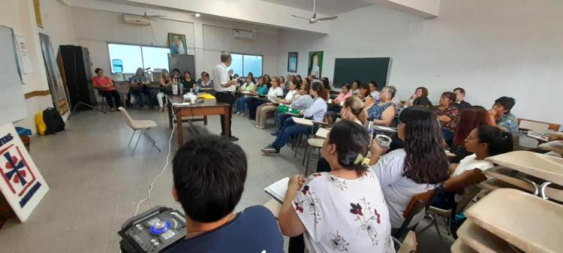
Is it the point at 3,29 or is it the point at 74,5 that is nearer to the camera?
the point at 3,29

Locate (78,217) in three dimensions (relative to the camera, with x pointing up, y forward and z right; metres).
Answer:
(-0.80, 2.02, -1.78)

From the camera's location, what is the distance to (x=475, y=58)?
14.8 feet

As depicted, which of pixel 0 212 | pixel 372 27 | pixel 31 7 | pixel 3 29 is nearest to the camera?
pixel 0 212

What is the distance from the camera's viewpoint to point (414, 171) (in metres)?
1.34

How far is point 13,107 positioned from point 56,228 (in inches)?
105

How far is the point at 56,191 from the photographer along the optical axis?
2.37 metres

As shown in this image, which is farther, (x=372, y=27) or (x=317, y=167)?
(x=372, y=27)

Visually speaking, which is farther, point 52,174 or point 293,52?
point 293,52

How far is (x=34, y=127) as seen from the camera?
13.1 feet

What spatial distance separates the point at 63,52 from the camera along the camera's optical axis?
231 inches

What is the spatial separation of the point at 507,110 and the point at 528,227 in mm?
3653

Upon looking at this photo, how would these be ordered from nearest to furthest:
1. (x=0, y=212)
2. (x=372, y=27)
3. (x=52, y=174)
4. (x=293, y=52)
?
(x=0, y=212), (x=52, y=174), (x=372, y=27), (x=293, y=52)

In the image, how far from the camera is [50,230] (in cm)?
185

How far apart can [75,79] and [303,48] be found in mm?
7162

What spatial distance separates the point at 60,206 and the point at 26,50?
3.50m

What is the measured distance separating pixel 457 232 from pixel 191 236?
2.46ft

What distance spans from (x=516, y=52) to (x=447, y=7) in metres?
1.56

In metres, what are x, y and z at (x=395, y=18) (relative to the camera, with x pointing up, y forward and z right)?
(2.72, 5.79, 2.87)

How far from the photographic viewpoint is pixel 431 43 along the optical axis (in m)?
5.15

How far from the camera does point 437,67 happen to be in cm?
509

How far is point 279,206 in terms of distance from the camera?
3.86 feet

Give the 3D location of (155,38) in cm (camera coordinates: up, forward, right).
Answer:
(304, 796, -436)
